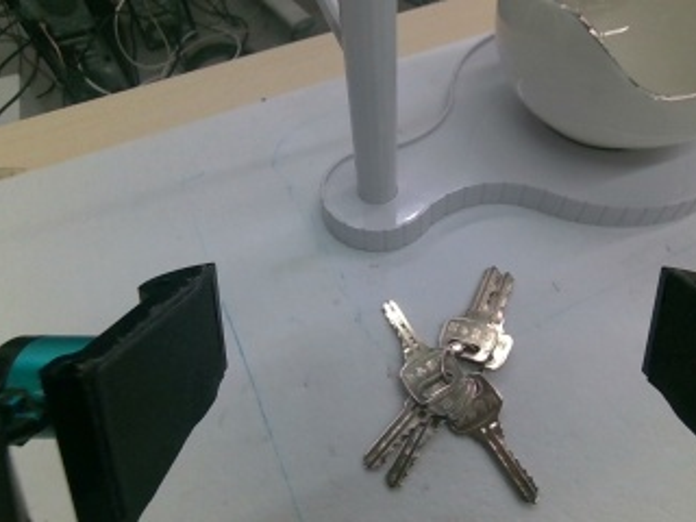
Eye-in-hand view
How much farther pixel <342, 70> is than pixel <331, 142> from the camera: 0.07 meters.
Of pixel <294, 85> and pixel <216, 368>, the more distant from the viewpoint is pixel <294, 85>.
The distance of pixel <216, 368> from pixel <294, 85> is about 0.29 meters.
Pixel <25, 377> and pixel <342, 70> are 0.32 meters apart.
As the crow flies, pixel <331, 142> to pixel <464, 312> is 0.13 meters.
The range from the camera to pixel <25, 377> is 0.07 meters.
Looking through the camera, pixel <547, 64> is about 0.20 meters away.
